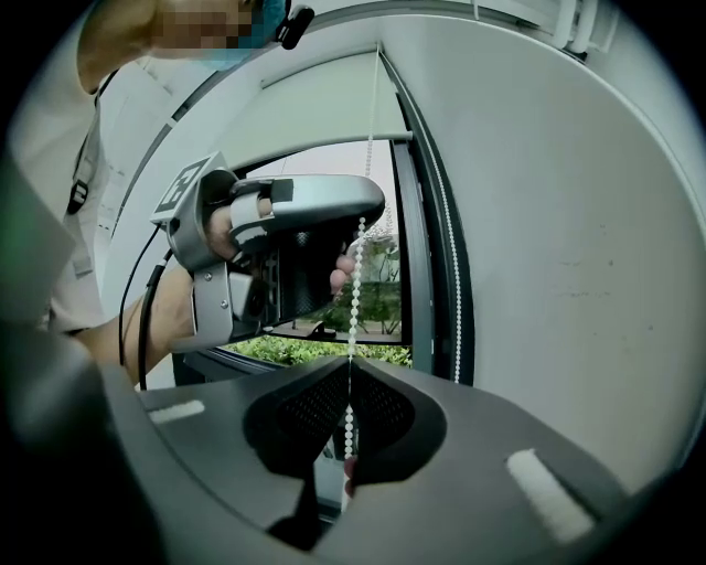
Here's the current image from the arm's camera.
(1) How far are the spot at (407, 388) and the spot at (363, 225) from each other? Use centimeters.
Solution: 10.1cm
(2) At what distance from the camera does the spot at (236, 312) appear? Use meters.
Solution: 0.084m
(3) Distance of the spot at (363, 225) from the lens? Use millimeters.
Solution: 114mm
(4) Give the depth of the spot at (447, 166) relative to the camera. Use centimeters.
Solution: 23.1cm
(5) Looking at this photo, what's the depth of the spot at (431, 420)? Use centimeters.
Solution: 4.3cm
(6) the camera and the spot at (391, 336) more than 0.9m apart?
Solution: no
